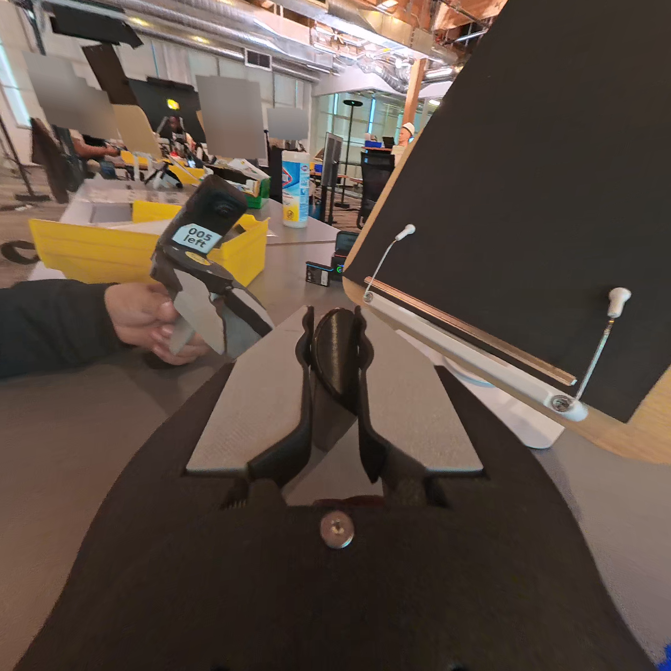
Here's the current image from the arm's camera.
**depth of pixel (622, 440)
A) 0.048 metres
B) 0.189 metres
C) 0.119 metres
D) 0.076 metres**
B

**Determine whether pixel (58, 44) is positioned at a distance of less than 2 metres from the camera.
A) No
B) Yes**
A

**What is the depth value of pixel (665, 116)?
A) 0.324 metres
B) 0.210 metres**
B

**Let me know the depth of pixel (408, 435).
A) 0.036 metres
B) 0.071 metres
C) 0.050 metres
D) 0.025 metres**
B

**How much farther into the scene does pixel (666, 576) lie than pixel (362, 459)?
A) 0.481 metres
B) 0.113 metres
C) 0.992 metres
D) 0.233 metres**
B

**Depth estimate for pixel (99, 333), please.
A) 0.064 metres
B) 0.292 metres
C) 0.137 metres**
B

